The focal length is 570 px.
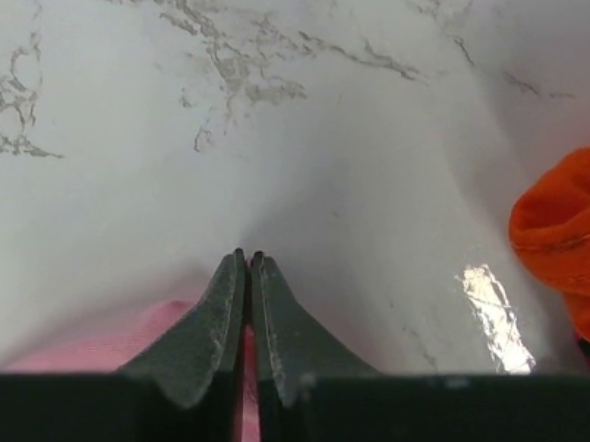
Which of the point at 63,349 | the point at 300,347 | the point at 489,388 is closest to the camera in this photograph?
the point at 489,388

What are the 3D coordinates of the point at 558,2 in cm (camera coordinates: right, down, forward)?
(6.3, -5.2, 13.7)

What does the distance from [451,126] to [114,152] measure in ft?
0.296

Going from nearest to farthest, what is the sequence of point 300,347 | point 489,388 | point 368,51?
1. point 489,388
2. point 300,347
3. point 368,51

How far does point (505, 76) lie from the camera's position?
0.141 meters

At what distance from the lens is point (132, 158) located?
15.6cm

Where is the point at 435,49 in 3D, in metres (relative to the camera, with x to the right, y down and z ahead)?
(0.035, -0.043, 0.142)

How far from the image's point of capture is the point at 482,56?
14.1 cm

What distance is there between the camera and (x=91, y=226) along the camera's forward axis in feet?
0.525

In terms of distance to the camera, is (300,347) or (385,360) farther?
(385,360)

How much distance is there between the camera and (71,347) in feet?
0.541

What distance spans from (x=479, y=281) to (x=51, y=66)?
0.130m

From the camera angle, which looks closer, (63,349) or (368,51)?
(368,51)

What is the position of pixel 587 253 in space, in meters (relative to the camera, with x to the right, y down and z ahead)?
(0.052, 0.006, 0.105)

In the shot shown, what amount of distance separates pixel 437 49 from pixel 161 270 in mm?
93

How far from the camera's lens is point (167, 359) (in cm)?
8.3

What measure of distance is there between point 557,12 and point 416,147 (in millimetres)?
45

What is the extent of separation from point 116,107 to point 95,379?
0.133 metres

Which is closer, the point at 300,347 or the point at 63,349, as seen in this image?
the point at 300,347

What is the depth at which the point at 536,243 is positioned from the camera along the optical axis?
0.111m

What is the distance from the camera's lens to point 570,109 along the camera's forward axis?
0.140 m

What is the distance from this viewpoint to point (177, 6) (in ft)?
0.492

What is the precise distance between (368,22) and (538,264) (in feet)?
0.236
